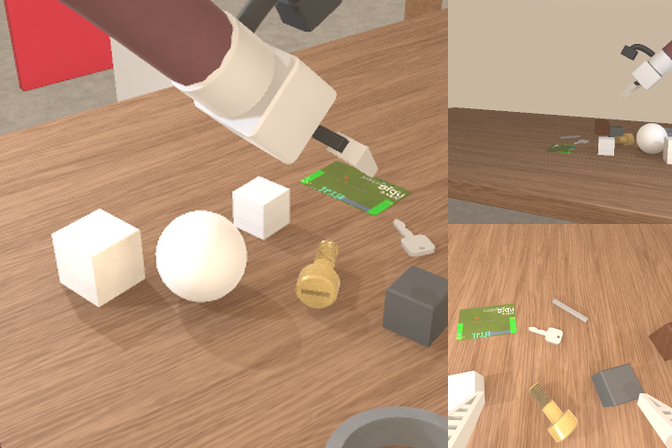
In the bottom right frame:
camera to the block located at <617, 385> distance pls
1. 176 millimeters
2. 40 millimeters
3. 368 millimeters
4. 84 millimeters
1.
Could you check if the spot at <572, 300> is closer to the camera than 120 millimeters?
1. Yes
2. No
2.
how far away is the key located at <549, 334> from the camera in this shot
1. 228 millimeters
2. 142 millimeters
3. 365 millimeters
1.
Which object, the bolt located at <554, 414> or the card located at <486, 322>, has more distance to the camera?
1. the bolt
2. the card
2.
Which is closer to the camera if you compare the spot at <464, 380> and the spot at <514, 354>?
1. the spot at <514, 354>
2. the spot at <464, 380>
2.
